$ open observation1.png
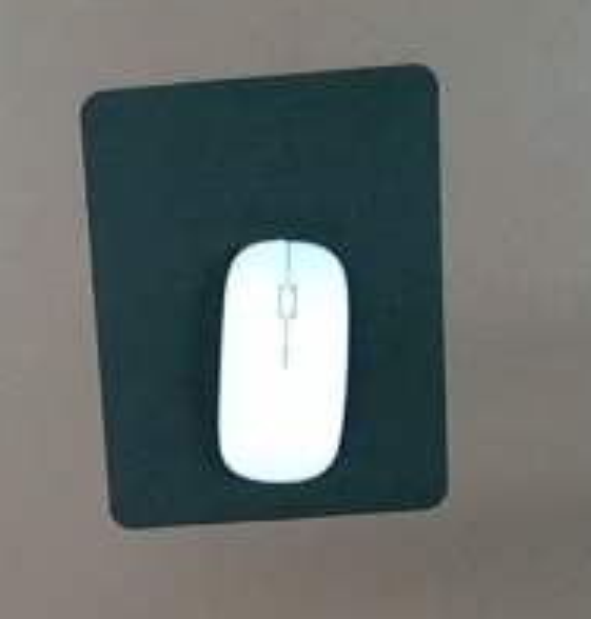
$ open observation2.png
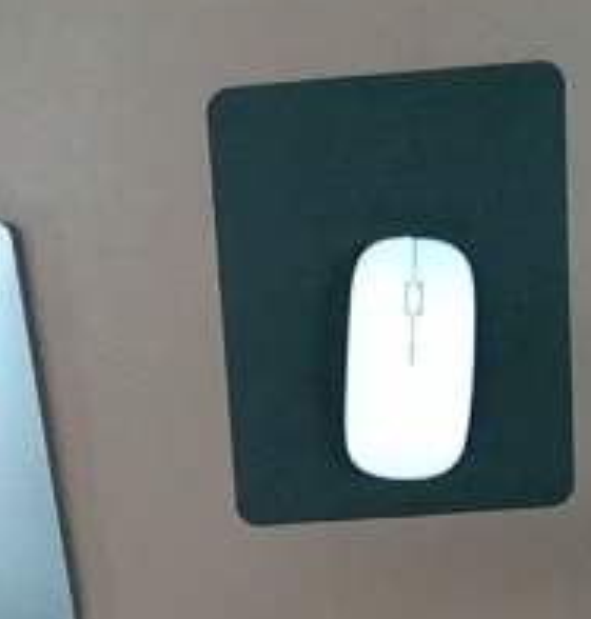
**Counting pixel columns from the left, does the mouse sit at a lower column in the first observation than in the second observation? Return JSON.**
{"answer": "yes"}

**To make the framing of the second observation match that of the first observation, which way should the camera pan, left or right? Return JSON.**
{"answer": "right"}

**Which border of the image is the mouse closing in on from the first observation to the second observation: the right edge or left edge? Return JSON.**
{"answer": "right edge"}

